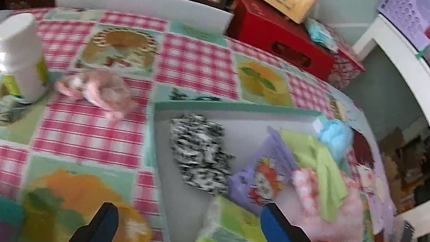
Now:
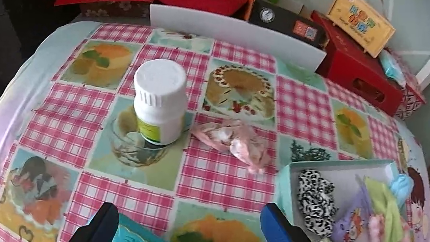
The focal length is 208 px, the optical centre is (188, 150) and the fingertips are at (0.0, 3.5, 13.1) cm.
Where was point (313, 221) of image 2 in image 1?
[194, 172]
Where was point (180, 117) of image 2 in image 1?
[33, 64]
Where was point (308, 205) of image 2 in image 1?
[181, 150]
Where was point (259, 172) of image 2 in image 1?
[116, 116]
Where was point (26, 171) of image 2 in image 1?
out of view
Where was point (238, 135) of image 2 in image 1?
[91, 78]
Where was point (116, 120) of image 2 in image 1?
out of view
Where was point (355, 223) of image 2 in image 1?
[266, 177]
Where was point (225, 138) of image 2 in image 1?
[79, 83]
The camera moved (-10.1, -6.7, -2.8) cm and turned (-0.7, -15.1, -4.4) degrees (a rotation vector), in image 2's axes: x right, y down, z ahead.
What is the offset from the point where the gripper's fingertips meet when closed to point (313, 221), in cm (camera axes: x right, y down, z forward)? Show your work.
Same point in image 1: (194, 172)
Lens distortion: too large to triangulate
Depth ≈ 21.3 cm
Right of the camera ≈ 15.6 cm
Down from the camera ≈ 8.8 cm
From the fingertips = (right, down, depth) − fingertips = (15.6, 8.8, 21.3) − (0.0, 3.5, 13.1) = (15.6, 5.3, 8.2) cm
Would closing now pinch that exact spot? no
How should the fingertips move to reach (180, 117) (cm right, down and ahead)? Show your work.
Same point in image 1: (33, 64)
Lens distortion: too large to triangulate
Depth ≈ 22.1 cm
Right of the camera = (x − centre x) × depth ÷ focal length = (180 − 188) × 22.1 ÷ 208 = -0.9 cm
Down from the camera = (y − centre y) × depth ÷ focal length = (117 − 150) × 22.1 ÷ 208 = -3.5 cm
From the fingertips = (right, down, depth) − fingertips = (-0.9, -3.5, 22.1) − (0.0, 3.5, 13.1) = (-0.9, -7.0, 9.0) cm
Would closing now pinch that exact spot? no
